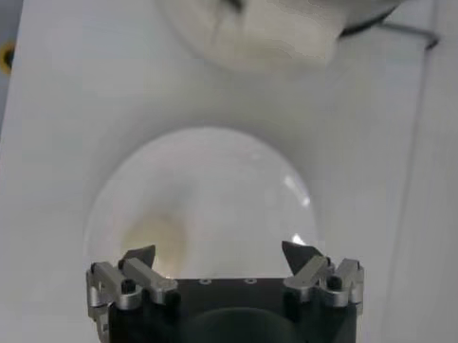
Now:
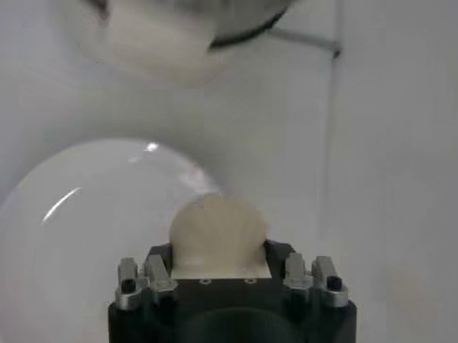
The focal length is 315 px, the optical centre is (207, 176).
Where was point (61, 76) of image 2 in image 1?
[155, 63]
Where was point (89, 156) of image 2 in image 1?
[181, 145]
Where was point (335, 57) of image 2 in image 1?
[428, 49]
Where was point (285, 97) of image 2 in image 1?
[374, 91]
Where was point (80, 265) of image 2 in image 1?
[164, 252]
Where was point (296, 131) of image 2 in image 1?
[382, 128]
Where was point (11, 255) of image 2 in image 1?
[104, 237]
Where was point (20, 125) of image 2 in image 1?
[116, 111]
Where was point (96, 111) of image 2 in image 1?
[186, 100]
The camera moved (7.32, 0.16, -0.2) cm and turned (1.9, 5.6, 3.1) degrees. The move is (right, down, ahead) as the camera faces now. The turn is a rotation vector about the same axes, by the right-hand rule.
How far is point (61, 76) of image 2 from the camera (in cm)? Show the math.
Same point in image 1: (155, 63)
Lens distortion: small
Corrected for the turn = (155, 63) rotated by (-1.9, -5.6, -3.1) degrees = (118, 76)
Disparity in x = 118 - 61 = 57 px
Pixels from centre = 118 - 207 = -89 px
Depth = (focal length * move right - pixels from centre * move ahead) / disparity = (315 * 7.32 - (-89) * (-0.2)) / 57 = (2305.8 - 17.8) / 57 = 2288 / 57 = 40.1 cm
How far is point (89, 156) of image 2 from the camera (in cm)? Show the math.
Same point in image 1: (181, 145)
Lens distortion: small
Corrected for the turn = (181, 145) rotated by (-1.9, -5.6, -3.1) degrees = (148, 157)
Disparity in x = 148 - 89 = 59 px
Pixels from centre = 148 - 207 = -59 px
Depth = (focal length * move right - pixels from centre * move ahead) / disparity = (315 * 7.32 - (-59) * (-0.2)) / 59 = (2305.8 - 11.8) / 59 = 2294 / 59 = 38.9 cm
